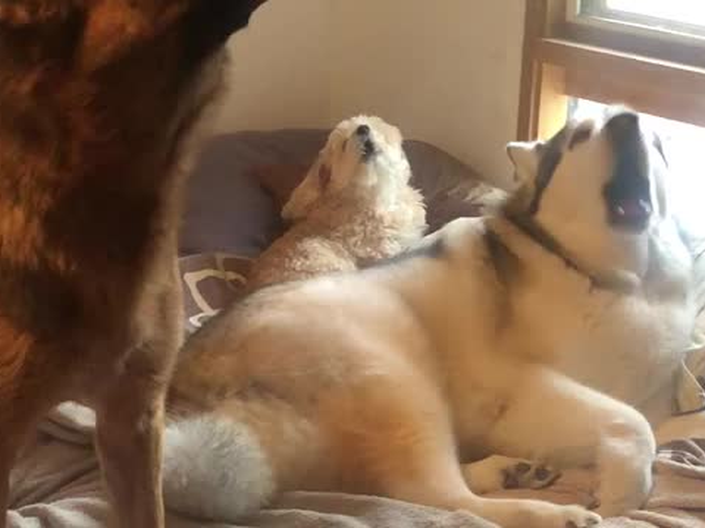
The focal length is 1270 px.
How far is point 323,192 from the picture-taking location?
2.68 meters

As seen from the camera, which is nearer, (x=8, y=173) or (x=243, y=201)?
(x=8, y=173)

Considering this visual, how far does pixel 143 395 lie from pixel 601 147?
0.98 metres

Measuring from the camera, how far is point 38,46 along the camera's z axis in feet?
3.91

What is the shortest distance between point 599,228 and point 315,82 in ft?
4.50

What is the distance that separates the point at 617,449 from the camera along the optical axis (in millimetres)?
1917

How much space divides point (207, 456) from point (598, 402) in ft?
2.07

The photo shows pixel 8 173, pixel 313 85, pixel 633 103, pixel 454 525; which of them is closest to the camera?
pixel 8 173

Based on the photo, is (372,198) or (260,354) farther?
(372,198)

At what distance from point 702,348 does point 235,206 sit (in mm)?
1127

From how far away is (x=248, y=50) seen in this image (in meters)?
3.23

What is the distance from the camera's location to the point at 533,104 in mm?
2820

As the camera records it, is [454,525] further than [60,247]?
Yes

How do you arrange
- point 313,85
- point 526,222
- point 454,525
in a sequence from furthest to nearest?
point 313,85, point 526,222, point 454,525

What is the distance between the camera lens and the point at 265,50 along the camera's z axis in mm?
3250

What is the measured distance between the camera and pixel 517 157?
7.31 ft

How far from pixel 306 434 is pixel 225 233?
3.06ft

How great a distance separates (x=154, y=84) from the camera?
3.97 feet

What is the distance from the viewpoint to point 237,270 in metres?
2.69

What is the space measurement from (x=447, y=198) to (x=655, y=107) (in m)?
0.51

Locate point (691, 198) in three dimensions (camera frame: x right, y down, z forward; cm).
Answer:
(74, -14, 276)

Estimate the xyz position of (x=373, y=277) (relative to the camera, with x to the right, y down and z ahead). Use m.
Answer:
(0.04, 0.02, 2.18)

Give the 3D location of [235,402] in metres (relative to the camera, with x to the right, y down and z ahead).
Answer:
(-0.18, 0.21, 1.95)
